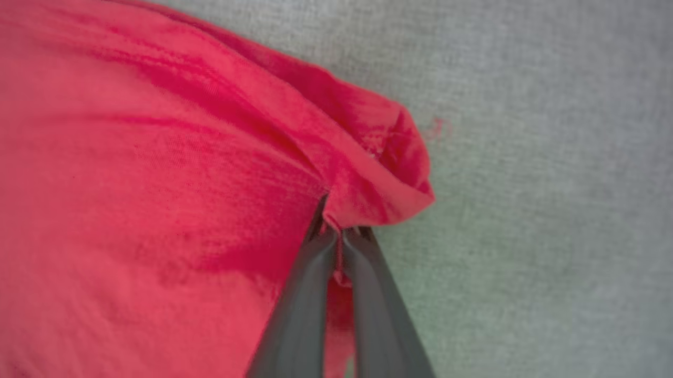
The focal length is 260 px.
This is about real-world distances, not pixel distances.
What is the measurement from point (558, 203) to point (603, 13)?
0.074 meters

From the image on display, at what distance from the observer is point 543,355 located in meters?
0.121

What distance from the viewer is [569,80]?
0.300 ft

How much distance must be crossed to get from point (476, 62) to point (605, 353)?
165 mm

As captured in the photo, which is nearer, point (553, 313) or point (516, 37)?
point (516, 37)

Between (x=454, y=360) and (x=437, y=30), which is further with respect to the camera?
(x=454, y=360)

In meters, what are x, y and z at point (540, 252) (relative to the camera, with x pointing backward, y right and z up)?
(-0.106, 0.087, -0.028)

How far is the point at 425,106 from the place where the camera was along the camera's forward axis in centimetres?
9.1

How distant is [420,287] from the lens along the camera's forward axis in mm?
107

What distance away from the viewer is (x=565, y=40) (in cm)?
8.9

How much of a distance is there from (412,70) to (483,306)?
103mm

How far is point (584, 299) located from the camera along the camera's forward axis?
113mm

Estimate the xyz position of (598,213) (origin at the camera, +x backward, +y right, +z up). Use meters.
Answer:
(-0.103, 0.111, -0.012)

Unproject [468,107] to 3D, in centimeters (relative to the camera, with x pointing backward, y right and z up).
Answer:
(-9.1, 4.8, 2.9)

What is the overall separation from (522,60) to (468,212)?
0.059 metres

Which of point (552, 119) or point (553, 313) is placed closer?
point (552, 119)

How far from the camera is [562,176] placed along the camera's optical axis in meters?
0.099

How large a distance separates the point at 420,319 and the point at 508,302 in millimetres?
40

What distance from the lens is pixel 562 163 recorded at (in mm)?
97

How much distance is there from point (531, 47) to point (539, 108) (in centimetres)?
2.2

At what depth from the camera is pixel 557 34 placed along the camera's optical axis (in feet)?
0.290
